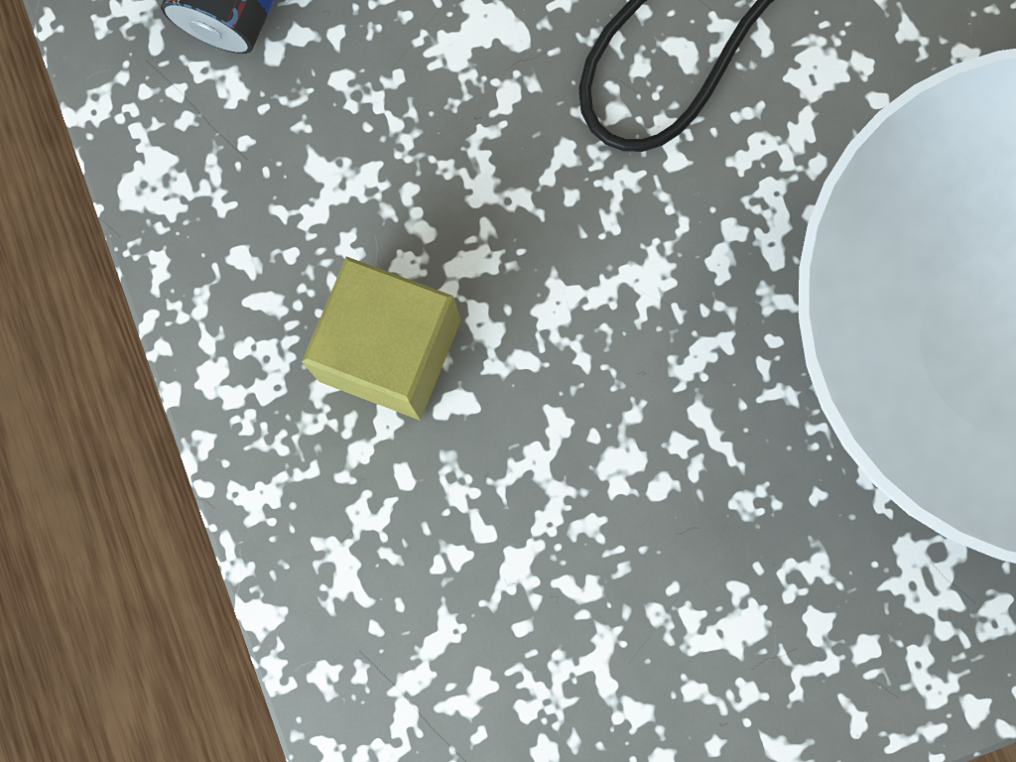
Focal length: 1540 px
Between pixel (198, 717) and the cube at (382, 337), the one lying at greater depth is pixel (198, 717).
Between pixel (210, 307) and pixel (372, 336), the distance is 0.072 metres.
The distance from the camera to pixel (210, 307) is 0.517 metres.
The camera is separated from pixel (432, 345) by 0.475 metres.
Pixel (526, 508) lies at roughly 0.500 metres from the camera.
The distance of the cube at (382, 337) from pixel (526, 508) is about 0.075 metres.
